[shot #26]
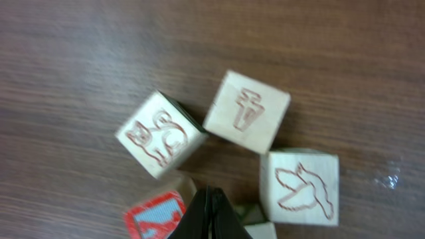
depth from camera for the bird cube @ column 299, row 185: about 9.2 cm
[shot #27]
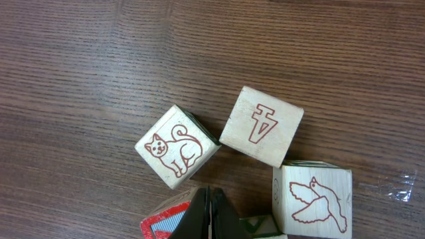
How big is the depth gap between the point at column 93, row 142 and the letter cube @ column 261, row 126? about 4.3 cm
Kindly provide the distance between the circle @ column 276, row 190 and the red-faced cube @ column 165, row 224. about 5.7 cm
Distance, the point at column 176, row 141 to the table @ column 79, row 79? about 9.3 cm
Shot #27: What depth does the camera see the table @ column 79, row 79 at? about 14.7 cm
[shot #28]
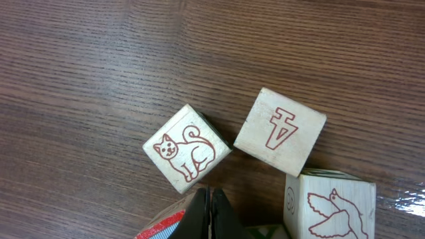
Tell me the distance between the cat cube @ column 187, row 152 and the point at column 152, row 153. about 1.7 cm
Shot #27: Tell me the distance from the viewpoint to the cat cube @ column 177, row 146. about 10.4 cm
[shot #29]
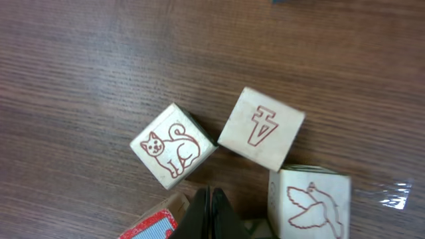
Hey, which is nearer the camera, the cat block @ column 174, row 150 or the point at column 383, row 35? the cat block @ column 174, row 150
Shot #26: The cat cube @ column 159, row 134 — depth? about 10.0 cm
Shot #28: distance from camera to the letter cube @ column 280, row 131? about 9.2 cm
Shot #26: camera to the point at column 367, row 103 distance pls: about 11.9 cm
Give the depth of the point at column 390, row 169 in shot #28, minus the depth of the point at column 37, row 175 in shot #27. -3.3 cm
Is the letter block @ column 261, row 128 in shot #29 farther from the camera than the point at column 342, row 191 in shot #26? no
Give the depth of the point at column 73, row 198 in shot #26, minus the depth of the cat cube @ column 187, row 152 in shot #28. 3.8 cm
